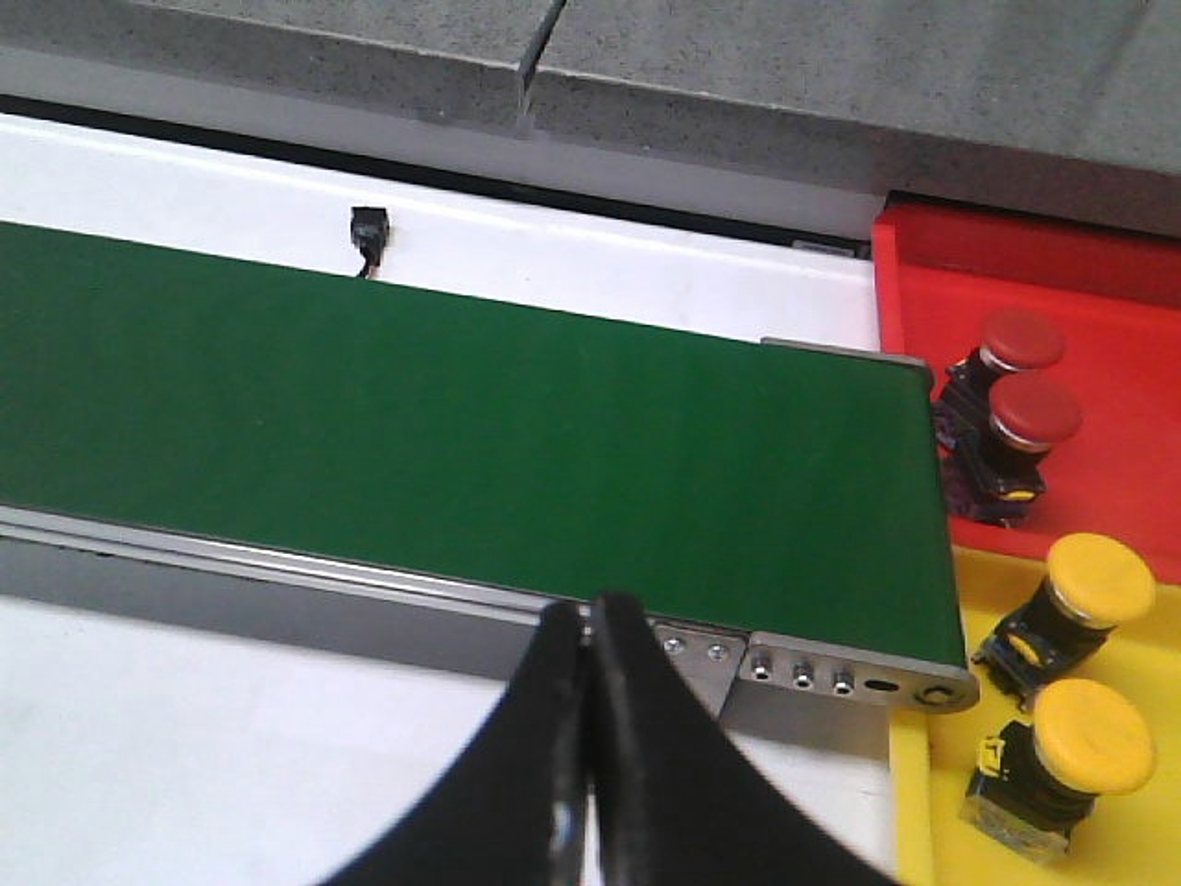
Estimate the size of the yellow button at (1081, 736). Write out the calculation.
Physical span ≈ 3.6 cm
Opposite edges: (1034, 736), (1150, 736)
Span in the image = 1150 - 1034 = 116 px
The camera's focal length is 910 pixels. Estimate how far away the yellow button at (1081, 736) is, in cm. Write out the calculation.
Depth = focal length × physical span / span in the image = 910 × 3.6 / 116 = 28.2 cm
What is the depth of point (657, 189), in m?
0.572
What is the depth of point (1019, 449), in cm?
38.9
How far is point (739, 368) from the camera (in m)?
0.402
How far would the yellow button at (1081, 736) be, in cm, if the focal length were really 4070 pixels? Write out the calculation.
Depth = focal length × physical span / span in the image = 4070 × 3.6 / 116 = 126.3 cm
